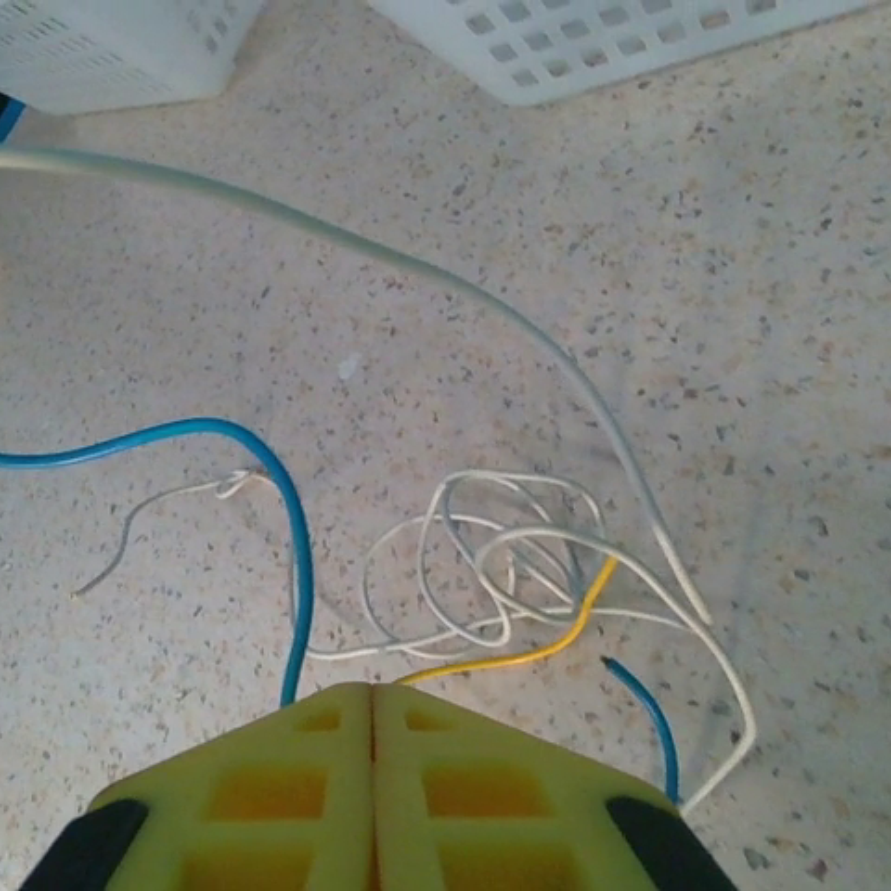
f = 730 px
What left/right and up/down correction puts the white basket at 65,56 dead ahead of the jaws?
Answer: Left by 15 cm and up by 9 cm
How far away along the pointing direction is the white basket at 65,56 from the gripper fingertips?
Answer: 33 cm
